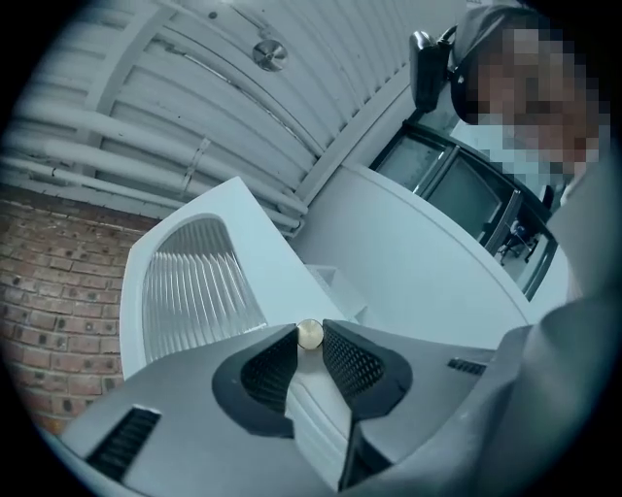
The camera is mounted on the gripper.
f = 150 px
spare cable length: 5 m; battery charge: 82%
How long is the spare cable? The spare cable is 5 m long.
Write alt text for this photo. A fisheye view from a gripper shows a white cabinet door with a ribbed panel, a brick surface and someone wearing a cap.
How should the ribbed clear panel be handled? Gently, without pressing or knocking it.
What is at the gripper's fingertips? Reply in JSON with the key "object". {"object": "small round gold-coloured knob"}
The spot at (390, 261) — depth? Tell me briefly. The camera is 106.4 centimetres from the spot at (390, 261).
